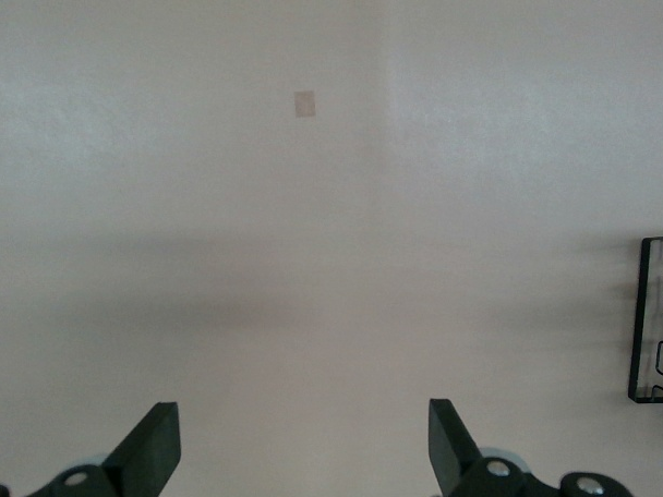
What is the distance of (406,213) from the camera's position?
0.530m

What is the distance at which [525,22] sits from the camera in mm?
492

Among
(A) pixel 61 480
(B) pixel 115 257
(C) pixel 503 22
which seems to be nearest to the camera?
(A) pixel 61 480

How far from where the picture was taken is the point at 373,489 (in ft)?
1.953

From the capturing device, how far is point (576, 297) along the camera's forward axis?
21.65 inches

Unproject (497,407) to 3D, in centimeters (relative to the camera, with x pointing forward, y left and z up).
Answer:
(57.5, -22.8, -21.8)

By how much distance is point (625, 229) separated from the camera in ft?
1.756

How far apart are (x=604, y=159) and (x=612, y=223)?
0.271ft

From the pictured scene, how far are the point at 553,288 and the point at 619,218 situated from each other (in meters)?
0.120

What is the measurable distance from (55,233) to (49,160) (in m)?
0.091

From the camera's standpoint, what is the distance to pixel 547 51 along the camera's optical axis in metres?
0.498

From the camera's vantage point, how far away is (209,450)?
1.914 ft

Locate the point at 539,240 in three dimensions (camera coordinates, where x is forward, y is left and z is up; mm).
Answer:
(537, -265, 10)

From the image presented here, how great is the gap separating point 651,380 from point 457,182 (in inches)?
15.23

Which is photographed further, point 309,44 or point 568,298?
point 568,298

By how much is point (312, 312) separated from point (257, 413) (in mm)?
163

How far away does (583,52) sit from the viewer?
49.9 cm

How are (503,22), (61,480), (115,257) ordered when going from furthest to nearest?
1. (115,257)
2. (503,22)
3. (61,480)

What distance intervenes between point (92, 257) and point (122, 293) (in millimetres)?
59

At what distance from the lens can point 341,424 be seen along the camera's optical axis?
0.578m

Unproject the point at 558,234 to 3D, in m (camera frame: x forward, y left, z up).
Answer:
(0.536, -0.290, 0.017)

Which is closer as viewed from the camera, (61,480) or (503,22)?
(61,480)

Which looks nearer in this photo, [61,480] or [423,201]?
[61,480]
